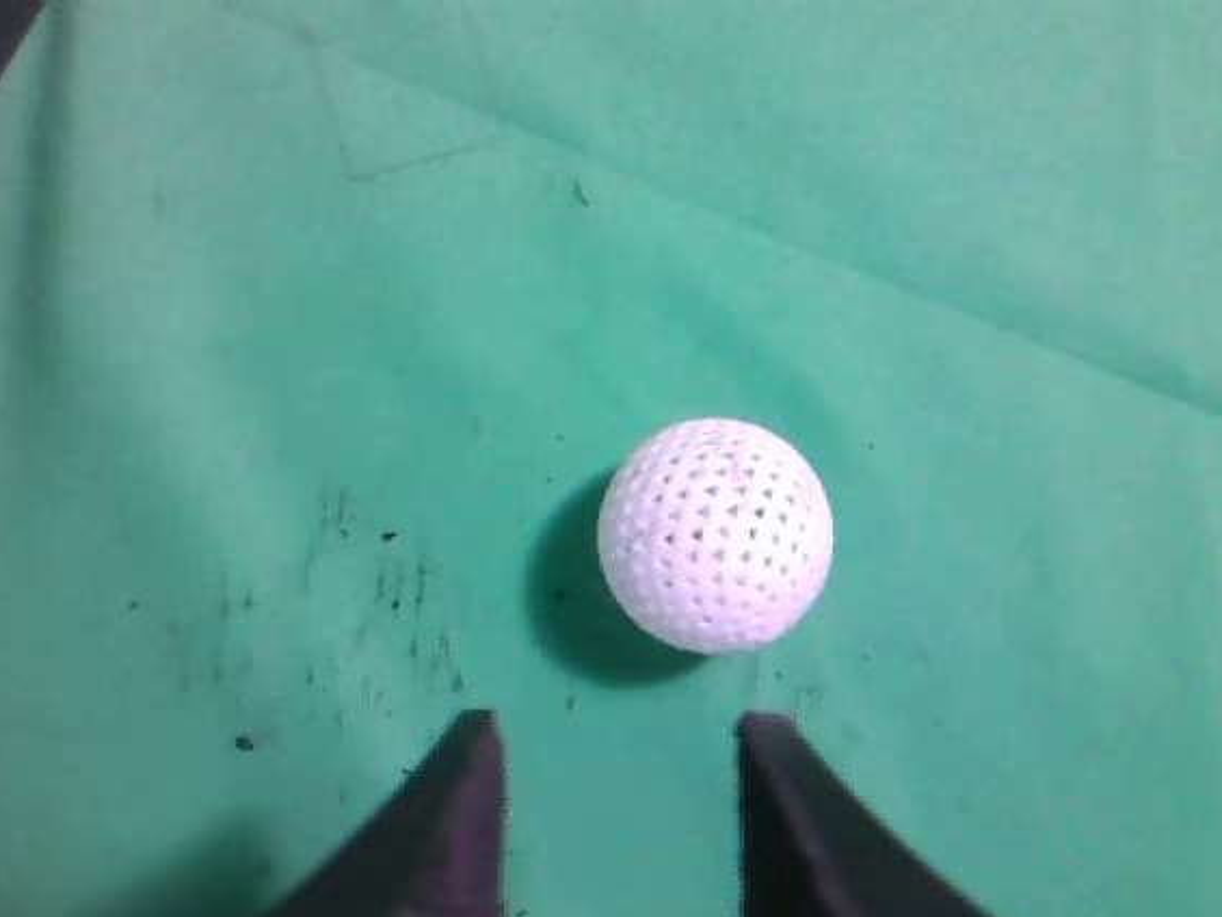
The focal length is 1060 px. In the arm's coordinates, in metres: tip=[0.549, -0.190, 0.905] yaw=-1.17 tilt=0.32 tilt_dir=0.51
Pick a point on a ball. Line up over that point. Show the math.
Ball: pixel (714, 537)
Spot straight below the gripper: (617, 594)
Gap right in the image ~ 0.016 m
Gap up in the image ~ 0.010 m
Image right, in the arm's axes = (cos(yaw), sin(yaw)) = (cos(-1.17), sin(-1.17)) = (0.390, -0.921)
Image up, in the arm's axes = (-sin(yaw), cos(yaw)) = (0.921, 0.390)
Move = gap right * image right + gap up * image up = 0.016 * (0.390, -0.921) + 0.010 * (0.921, 0.390) = (0.015, -0.011) m
Goal = tip + move = (0.549, -0.190) + (0.015, -0.011) = (0.564, -0.201) m
Distance to move = sqrt(0.015**2 + (-0.011)**2) = 0.019 m
Lined up before the move (within 0.02 m)? 0.019 < 0.02, so yes
